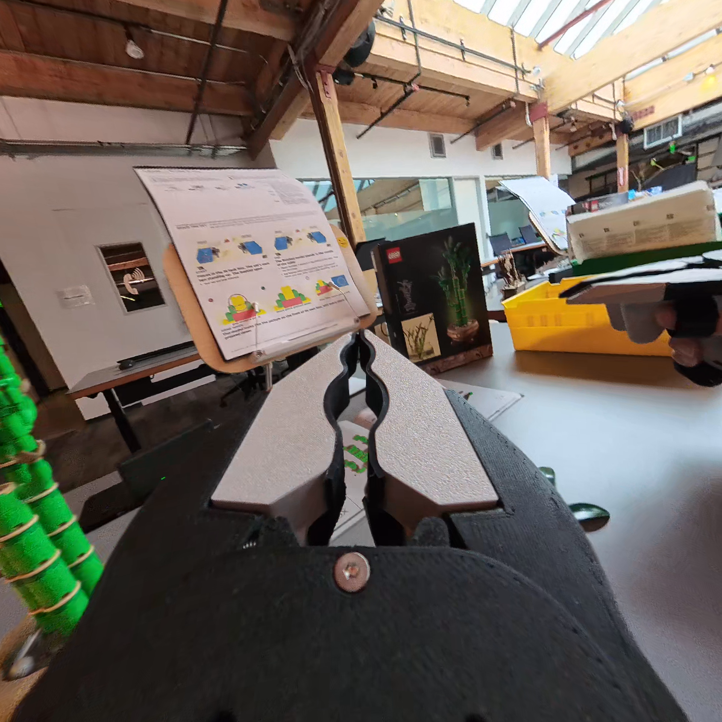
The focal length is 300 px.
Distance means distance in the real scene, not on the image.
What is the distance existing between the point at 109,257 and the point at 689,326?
480.4 cm

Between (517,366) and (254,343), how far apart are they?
45.8 centimetres

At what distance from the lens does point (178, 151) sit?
3730mm

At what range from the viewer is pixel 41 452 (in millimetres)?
169

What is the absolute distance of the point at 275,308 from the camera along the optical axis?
0.519 m

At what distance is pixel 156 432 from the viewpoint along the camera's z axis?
9.258ft

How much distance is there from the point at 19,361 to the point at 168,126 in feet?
11.306

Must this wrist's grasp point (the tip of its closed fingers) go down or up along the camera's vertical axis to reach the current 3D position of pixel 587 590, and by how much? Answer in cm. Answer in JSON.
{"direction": "down", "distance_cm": 5.3}

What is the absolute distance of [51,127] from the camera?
3.200 m

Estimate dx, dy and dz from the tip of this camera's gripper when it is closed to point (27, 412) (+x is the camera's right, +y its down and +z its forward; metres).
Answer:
(-0.190, 0.044, 0.020)

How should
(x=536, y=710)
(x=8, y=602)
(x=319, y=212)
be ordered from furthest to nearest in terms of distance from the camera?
(x=319, y=212) > (x=8, y=602) > (x=536, y=710)

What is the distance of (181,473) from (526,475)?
0.263ft

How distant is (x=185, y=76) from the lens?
3.359 meters

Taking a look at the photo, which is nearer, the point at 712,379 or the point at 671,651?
the point at 671,651

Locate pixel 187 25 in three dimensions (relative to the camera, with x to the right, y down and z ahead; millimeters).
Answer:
(-1592, -3082, 2779)

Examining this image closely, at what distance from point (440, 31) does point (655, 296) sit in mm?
5568

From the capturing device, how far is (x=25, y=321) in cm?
365.5

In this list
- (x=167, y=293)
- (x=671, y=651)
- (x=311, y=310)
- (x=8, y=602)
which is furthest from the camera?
(x=167, y=293)

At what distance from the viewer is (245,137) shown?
4279 mm

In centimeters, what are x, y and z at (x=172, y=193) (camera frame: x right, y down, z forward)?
(-31.4, -27.9, 50.5)

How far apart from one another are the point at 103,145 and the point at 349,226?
2725 millimetres

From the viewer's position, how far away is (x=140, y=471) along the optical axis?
0.417m

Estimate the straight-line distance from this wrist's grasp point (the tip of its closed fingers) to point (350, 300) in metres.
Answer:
0.452

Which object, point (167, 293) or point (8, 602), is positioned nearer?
point (8, 602)

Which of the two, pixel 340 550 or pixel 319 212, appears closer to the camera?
pixel 340 550

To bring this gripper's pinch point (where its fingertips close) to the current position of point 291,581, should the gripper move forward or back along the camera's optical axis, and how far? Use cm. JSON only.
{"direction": "back", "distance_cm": 10.4}

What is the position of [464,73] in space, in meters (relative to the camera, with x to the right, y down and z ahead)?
(1.439, -3.984, 4.192)
